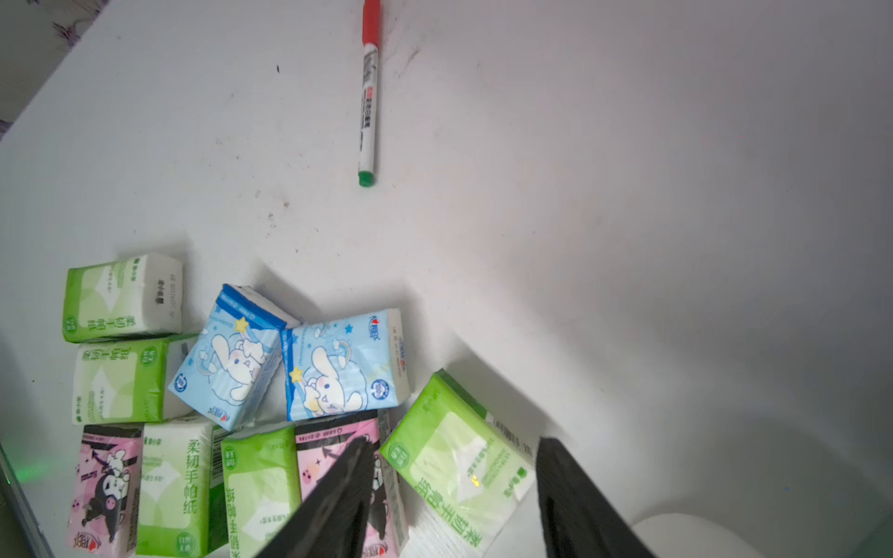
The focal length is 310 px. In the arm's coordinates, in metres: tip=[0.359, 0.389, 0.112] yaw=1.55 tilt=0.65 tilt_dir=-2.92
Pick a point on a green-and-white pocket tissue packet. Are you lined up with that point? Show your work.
Green-and-white pocket tissue packet: pixel (125, 373)
Spot straight below the gripper: (473, 401)
Error right in the picture ≈ -0.239 m
Error up in the picture ≈ 0.006 m
Picture right, in the arm's axes = (cos(yaw), sin(yaw)) = (cos(1.55), sin(1.55)) = (0.021, 1.000)
Picture up, in the arm's axes = (-sin(yaw), cos(yaw)) = (-1.000, 0.021)
Move = error right × picture right + error up × picture up = -0.239 × (0.021, 1.000) + 0.006 × (-1.000, 0.021) = (-0.011, -0.239) m
New position = tip + move = (0.359, 0.389) + (-0.011, -0.239) = (0.348, 0.150) m
Distance to move = √((-0.011)² + (-0.239)²) = 0.239 m
Lined up (within 0.02 m)? 0.239 ≥ 0.02, so no
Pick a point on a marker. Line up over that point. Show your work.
Marker: pixel (373, 37)
Spot straight below the gripper: (473, 401)
Error right in the picture ≈ -0.075 m
Error up in the picture ≈ 0.235 m
Picture right, in the arm's axes = (cos(yaw), sin(yaw)) = (cos(1.55), sin(1.55)) = (0.021, 1.000)
Picture up, in the arm's axes = (-sin(yaw), cos(yaw)) = (-1.000, 0.021)
Move = error right × picture right + error up × picture up = -0.075 × (0.021, 1.000) + 0.235 × (-1.000, 0.021) = (-0.237, -0.070) m
New position = tip + move = (0.359, 0.389) + (-0.237, -0.070) = (0.122, 0.319) m
Distance to move = √((-0.237)² + (-0.070)²) = 0.247 m
Already lined up (within 0.02 m)? 0.247 ≥ 0.02, so no
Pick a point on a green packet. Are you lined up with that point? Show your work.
Green packet: pixel (454, 452)
Spot straight below the gripper: (473, 401)
Error right in the picture ≈ -0.010 m
Error up in the picture ≈ -0.023 m
Picture right, in the arm's axes = (cos(yaw), sin(yaw)) = (cos(1.55), sin(1.55)) = (0.021, 1.000)
Picture up, in the arm's axes = (-sin(yaw), cos(yaw)) = (-1.000, 0.021)
Move = error right × picture right + error up × picture up = -0.010 × (0.021, 1.000) + (-0.023) × (-1.000, 0.021) = (0.023, -0.010) m
New position = tip + move = (0.359, 0.389) + (0.023, -0.010) = (0.382, 0.379) m
Distance to move = √(0.023² + (-0.010)²) = 0.025 m
Lined up (within 0.02 m)? 0.025 ≥ 0.02, so no
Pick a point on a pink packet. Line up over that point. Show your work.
Pink packet: pixel (109, 463)
Spot straight below the gripper: (473, 401)
Error right in the picture ≈ -0.243 m
Error up in the picture ≈ -0.048 m
Picture right, in the arm's axes = (cos(yaw), sin(yaw)) = (cos(1.55), sin(1.55)) = (0.021, 1.000)
Picture up, in the arm's axes = (-sin(yaw), cos(yaw)) = (-1.000, 0.021)
Move = error right × picture right + error up × picture up = -0.243 × (0.021, 1.000) + (-0.048) × (-1.000, 0.021) = (0.043, -0.244) m
New position = tip + move = (0.359, 0.389) + (0.043, -0.244) = (0.402, 0.145) m
Distance to move = √(0.043² + (-0.244)²) = 0.248 m
Already lined up (within 0.02 m)? 0.248 ≥ 0.02, so no
